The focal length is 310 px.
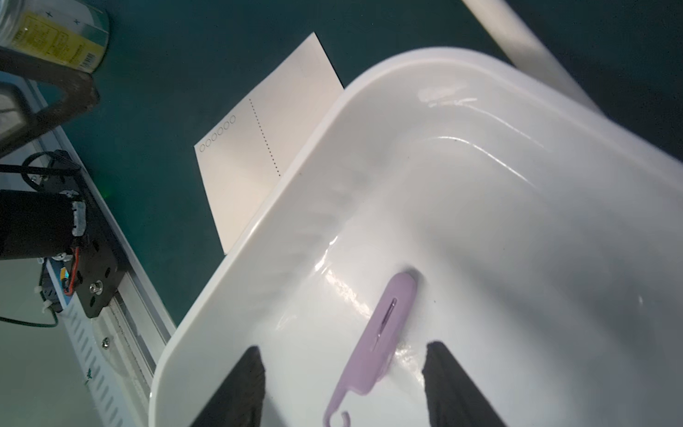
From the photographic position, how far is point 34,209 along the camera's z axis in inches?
11.35

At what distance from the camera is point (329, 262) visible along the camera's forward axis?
0.663 feet

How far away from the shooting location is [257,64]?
0.245m

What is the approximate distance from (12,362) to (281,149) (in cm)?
45.3

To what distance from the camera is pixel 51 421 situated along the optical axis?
13.49 inches

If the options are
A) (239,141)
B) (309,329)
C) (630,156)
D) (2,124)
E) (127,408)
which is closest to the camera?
(630,156)

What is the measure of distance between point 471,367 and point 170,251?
25.0cm

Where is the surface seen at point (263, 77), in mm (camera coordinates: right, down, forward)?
(-63, -102, 242)

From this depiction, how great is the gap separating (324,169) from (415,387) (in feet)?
0.401

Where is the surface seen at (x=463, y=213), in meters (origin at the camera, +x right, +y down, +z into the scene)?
(0.065, -0.001, 0.168)

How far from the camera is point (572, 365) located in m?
0.146

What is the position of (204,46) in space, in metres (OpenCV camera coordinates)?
(-0.128, -0.145, 0.277)

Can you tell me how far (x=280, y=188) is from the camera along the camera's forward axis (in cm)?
14.9

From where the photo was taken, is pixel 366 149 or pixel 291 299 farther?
pixel 291 299

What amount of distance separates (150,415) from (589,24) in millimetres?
299

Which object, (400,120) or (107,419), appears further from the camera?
(107,419)

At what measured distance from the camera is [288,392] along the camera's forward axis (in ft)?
0.695

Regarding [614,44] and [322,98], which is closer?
[614,44]

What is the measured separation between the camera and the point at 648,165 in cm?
10.0

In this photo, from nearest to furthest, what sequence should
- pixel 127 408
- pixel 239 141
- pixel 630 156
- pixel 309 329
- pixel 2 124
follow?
pixel 630 156 → pixel 2 124 → pixel 309 329 → pixel 239 141 → pixel 127 408

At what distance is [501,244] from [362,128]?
0.090 m

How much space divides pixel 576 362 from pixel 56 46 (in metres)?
0.499

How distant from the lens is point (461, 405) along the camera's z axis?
0.237ft
